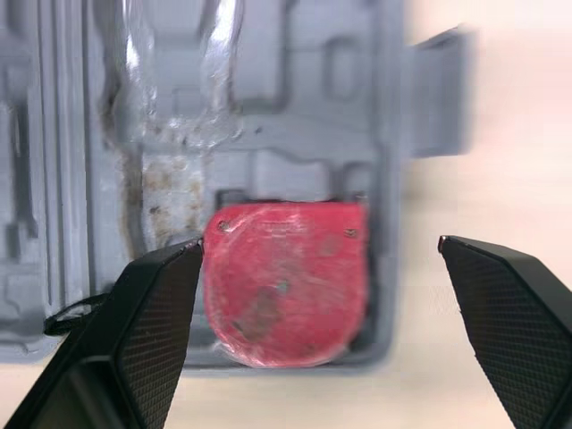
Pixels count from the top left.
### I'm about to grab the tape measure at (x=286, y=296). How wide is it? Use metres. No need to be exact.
0.06

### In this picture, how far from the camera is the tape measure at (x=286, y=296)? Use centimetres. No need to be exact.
13

